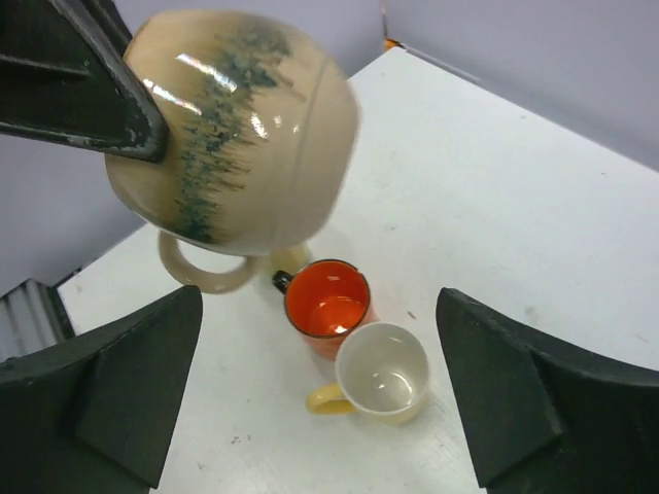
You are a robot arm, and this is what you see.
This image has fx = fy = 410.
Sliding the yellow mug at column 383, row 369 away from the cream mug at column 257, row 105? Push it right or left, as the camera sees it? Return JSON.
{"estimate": "right"}
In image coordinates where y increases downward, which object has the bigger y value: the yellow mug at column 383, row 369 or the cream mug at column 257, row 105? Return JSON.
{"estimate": "the yellow mug"}
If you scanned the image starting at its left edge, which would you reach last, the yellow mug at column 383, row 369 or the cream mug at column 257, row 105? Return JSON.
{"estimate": "the yellow mug"}
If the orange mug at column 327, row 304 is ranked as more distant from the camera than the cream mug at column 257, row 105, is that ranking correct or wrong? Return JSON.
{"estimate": "correct"}
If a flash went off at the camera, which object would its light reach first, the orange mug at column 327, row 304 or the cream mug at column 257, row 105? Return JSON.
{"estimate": "the cream mug"}
